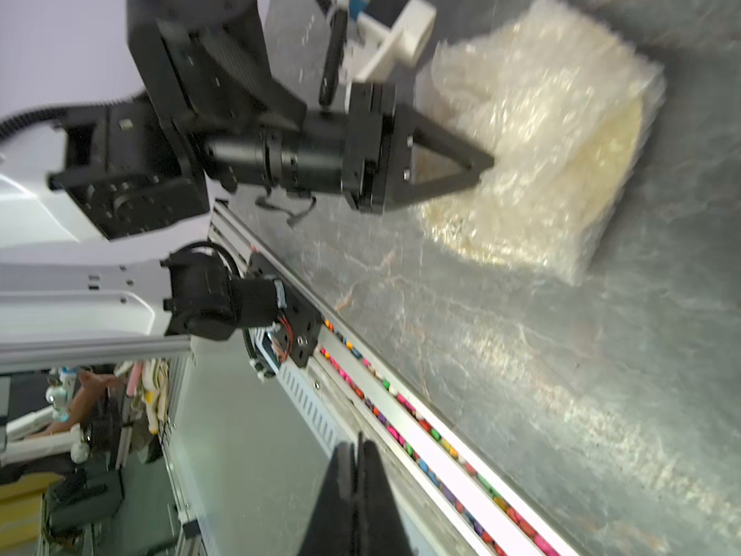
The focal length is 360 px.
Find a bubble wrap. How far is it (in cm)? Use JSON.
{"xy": [548, 90], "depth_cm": 21.1}
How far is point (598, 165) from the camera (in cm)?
19.8
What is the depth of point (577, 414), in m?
0.214
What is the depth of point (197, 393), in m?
0.679
